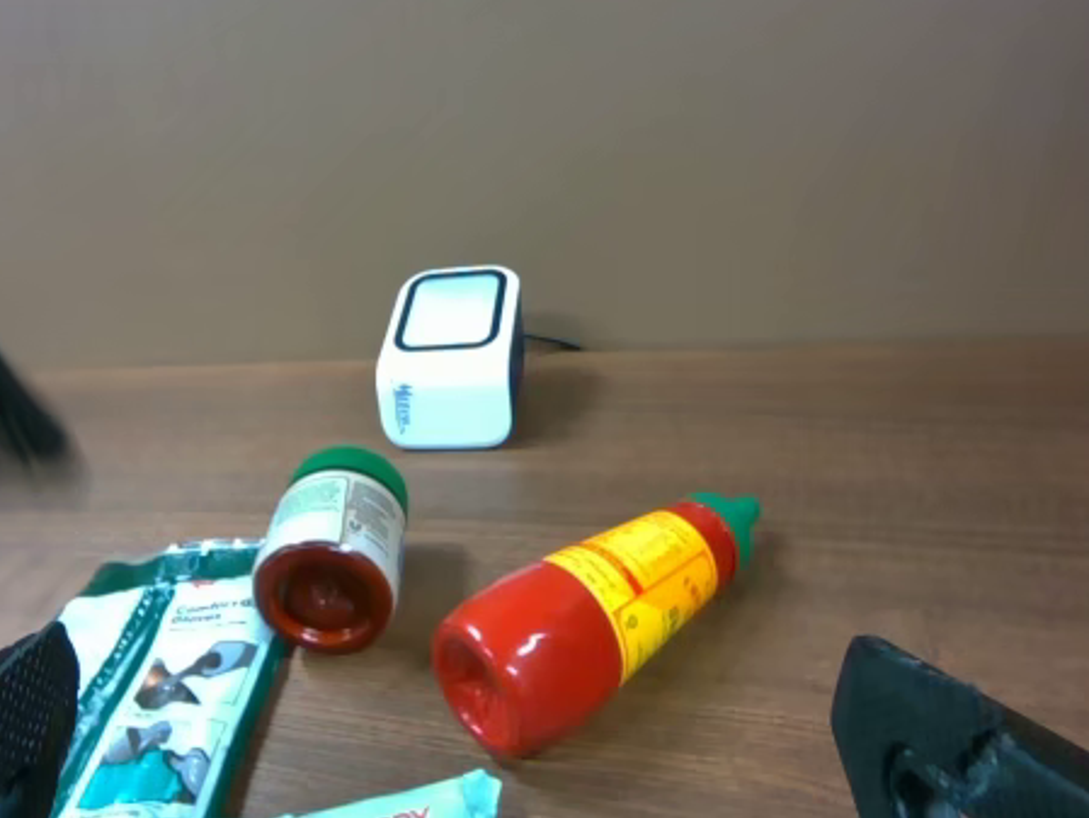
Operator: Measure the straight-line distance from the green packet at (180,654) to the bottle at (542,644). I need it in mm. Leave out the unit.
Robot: 178
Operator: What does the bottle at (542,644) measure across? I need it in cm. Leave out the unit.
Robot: 5.0
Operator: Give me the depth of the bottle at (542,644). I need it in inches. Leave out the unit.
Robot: 10.9
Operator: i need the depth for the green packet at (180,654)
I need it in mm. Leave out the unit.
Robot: 357
